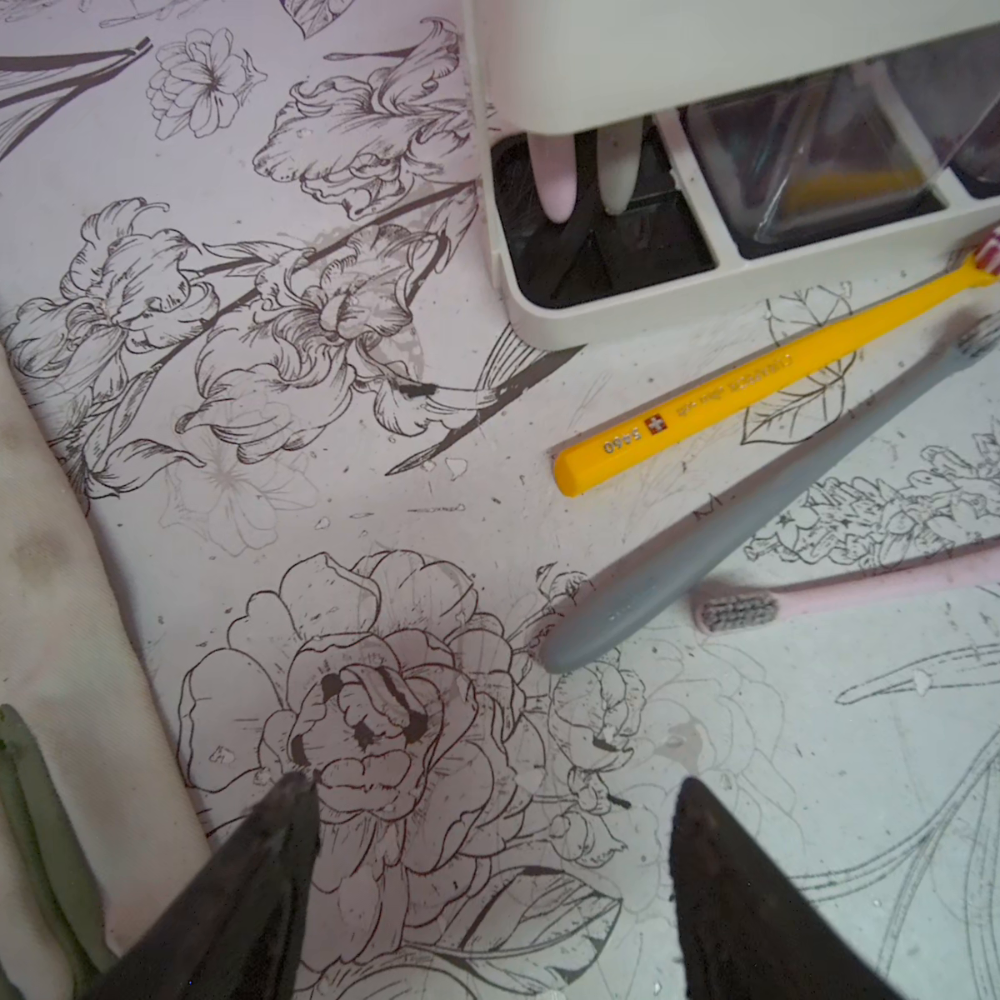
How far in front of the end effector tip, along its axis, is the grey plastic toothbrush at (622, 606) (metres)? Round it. Something like 0.07m.
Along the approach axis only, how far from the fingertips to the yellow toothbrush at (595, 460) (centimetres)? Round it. About 10cm, forward only.
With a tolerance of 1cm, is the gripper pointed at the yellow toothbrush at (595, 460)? Nope.
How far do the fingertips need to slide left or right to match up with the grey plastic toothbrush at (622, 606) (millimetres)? My estimate is 38mm right.
